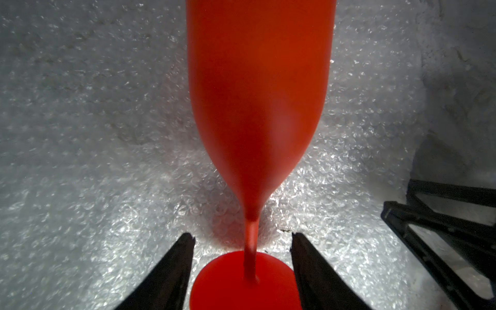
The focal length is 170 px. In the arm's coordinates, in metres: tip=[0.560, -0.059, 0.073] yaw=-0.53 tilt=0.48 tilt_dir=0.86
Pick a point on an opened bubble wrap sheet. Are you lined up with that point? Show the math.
Opened bubble wrap sheet: at (80, 134)
Going straight down, the gripper lands at: (244, 245)
Error right in the image: about -0.126 m
Error up in the image: about 0.061 m
Image right, in the arm's axes = (cos(yaw), sin(yaw)) = (cos(-0.53), sin(-0.53)) = (0.863, -0.506)
Image up, in the arm's axes = (-sin(yaw), cos(yaw)) = (0.506, 0.863)
Move = error right * image right + error up * image up = -0.126 * (0.863, -0.506) + 0.061 * (0.506, 0.863) = (-0.078, 0.116) m
New position = tip + move = (0.560, -0.059) + (-0.078, 0.116) = (0.482, 0.057) m
Length of the move = sqrt((-0.078)^2 + 0.116^2) = 0.140 m
Lined up (within 0.02 m)? 0.140 >= 0.02, so no
